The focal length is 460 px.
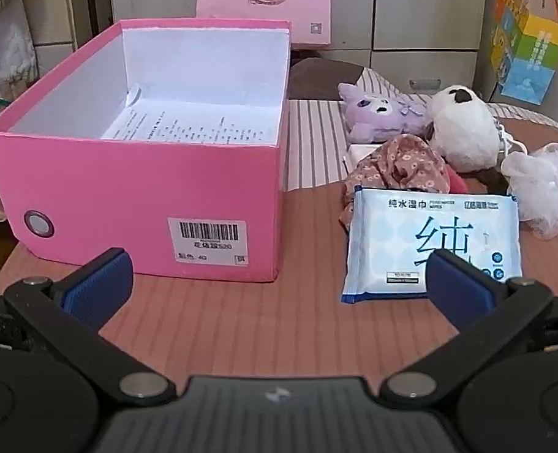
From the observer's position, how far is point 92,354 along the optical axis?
2.73 inches

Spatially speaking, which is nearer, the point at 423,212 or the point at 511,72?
the point at 423,212

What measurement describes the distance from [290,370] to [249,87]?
1.141ft

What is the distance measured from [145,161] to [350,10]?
1017mm

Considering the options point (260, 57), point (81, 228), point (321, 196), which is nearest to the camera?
point (81, 228)

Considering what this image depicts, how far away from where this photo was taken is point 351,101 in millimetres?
476

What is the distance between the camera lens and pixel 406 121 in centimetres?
45.6

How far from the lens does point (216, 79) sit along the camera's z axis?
1.647 ft

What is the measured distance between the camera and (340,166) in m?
0.43

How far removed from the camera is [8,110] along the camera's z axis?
0.921 ft

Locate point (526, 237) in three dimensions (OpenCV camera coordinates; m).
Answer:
(0.208, 0.016, 0.348)

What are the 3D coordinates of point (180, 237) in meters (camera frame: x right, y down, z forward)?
(-0.063, 0.008, 0.288)

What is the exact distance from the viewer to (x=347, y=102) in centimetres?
48.0

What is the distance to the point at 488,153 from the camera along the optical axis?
0.39 metres

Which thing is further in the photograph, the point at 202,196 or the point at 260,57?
the point at 260,57

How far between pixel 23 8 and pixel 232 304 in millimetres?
1229

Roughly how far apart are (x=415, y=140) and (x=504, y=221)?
0.10 metres

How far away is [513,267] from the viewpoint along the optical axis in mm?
267

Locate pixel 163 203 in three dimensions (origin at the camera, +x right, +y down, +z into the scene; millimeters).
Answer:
(-70, -13, 272)

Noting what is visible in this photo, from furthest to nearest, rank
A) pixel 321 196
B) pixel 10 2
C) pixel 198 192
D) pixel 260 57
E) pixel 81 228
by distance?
pixel 10 2
pixel 260 57
pixel 321 196
pixel 81 228
pixel 198 192

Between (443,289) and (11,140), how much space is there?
259 mm

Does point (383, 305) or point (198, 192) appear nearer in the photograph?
point (198, 192)

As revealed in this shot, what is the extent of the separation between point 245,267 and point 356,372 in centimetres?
10.0
